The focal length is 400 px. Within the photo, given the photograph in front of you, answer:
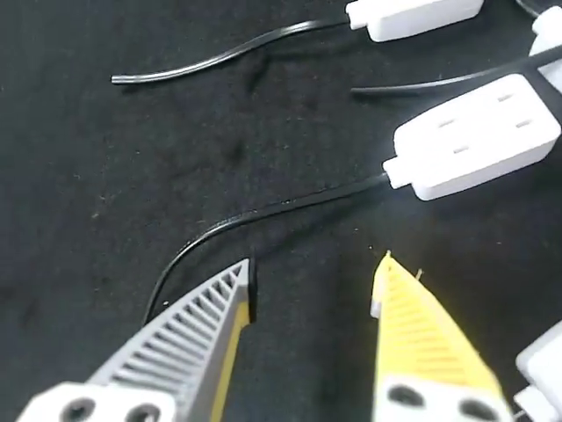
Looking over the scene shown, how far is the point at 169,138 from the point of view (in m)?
0.20

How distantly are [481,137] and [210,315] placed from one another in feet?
0.37

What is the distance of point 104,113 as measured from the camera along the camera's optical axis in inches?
8.72

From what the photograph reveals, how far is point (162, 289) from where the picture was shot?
17.7 cm

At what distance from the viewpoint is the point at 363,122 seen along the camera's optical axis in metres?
0.18

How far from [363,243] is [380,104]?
6.4 centimetres

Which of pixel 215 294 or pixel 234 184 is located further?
pixel 234 184

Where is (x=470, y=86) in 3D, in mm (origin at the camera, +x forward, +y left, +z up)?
(167, -82, 49)

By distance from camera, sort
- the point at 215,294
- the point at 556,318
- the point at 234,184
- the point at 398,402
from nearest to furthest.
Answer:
the point at 398,402, the point at 215,294, the point at 556,318, the point at 234,184

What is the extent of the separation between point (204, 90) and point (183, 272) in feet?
0.31

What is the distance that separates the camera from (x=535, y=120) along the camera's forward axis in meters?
0.14

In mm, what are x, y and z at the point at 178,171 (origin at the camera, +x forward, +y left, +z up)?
(196, 46, 17)

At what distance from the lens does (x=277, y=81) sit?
197 mm

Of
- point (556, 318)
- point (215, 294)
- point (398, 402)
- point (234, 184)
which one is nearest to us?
point (398, 402)

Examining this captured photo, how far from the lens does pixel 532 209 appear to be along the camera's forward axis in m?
0.15

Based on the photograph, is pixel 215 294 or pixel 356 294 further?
pixel 356 294

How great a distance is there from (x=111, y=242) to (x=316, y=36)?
0.14m

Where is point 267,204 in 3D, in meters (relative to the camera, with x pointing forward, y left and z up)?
(0.178, 0.002, 0.001)

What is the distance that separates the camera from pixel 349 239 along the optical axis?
0.533 feet

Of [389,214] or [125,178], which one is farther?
[125,178]

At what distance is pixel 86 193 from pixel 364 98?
0.15m

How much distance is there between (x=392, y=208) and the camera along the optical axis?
0.16 m
